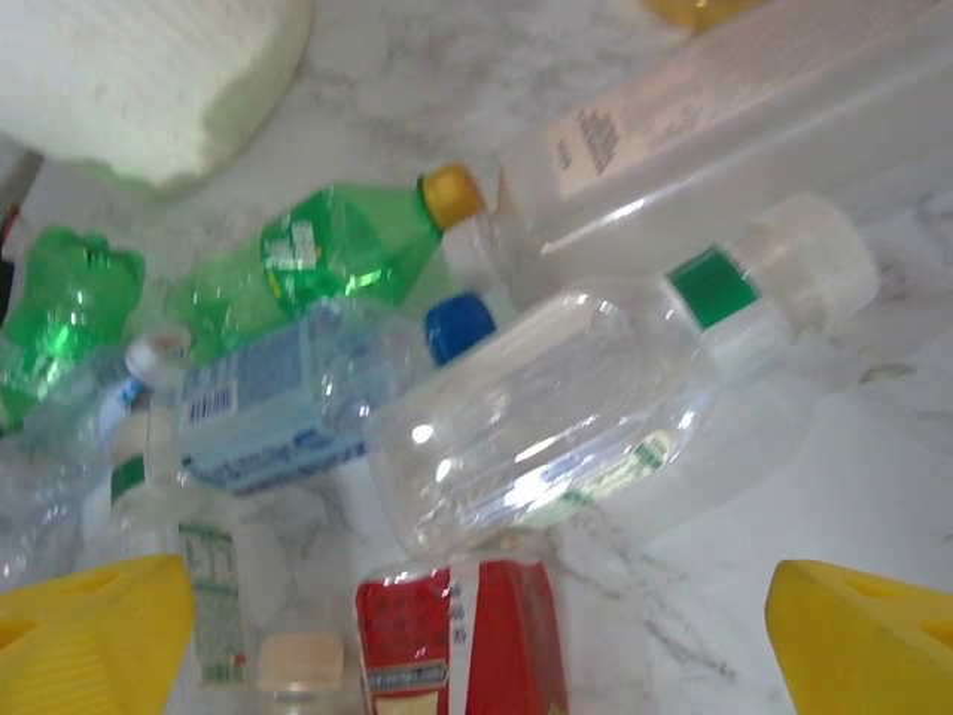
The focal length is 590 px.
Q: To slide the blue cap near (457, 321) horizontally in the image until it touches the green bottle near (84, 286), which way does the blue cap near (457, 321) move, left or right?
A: left
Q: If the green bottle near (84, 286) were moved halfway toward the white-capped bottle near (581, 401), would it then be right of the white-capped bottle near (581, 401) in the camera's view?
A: no
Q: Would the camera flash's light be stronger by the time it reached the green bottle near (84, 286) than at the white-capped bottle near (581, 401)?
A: no
